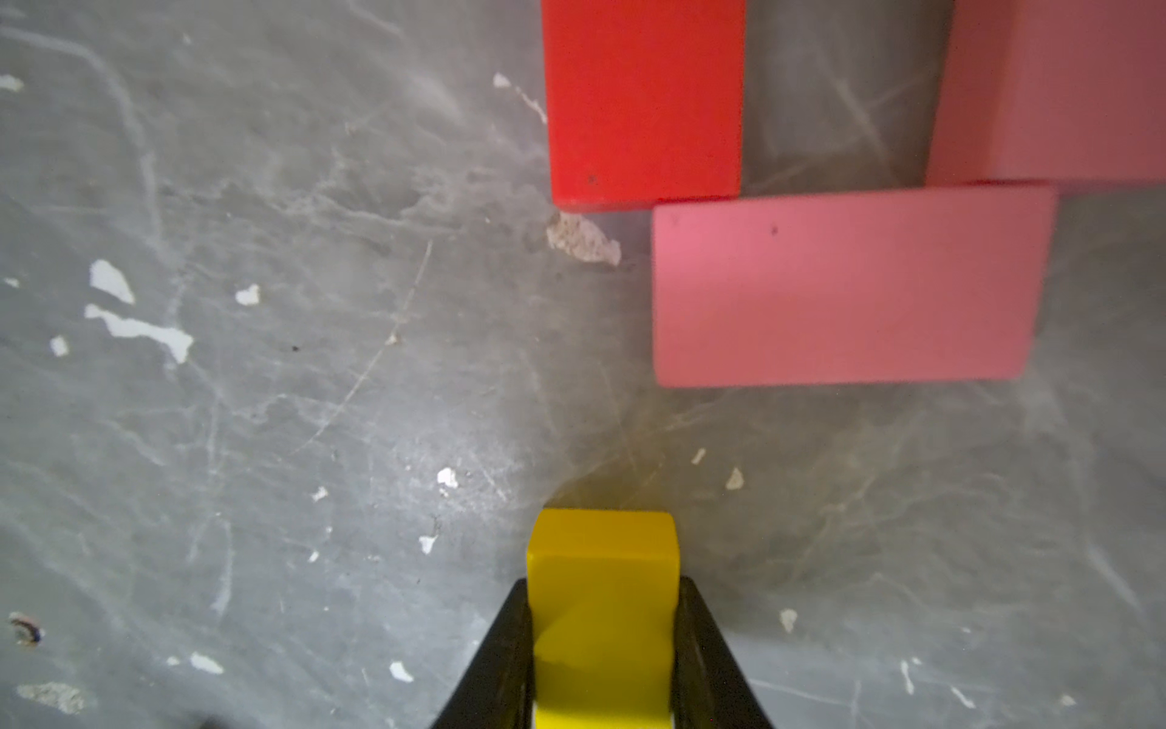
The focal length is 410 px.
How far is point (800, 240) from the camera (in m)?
0.07
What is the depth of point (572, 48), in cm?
6.0
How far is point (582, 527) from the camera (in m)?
0.09
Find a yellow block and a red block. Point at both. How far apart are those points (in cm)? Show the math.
Yellow block: at (601, 557), depth ≈ 7.9 cm
Red block: at (645, 62), depth ≈ 6.0 cm
Difference across the image ≈ 7.6 cm
Depth difference = 7.9 - 6.0 = 1.9 cm
Total distance = sqrt(difference across the image^2 + depth difference^2) = sqrt(7.6^2 + 1.9^2) = 7.8 cm
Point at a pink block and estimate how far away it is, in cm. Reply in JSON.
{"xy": [856, 287], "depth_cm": 6.6}
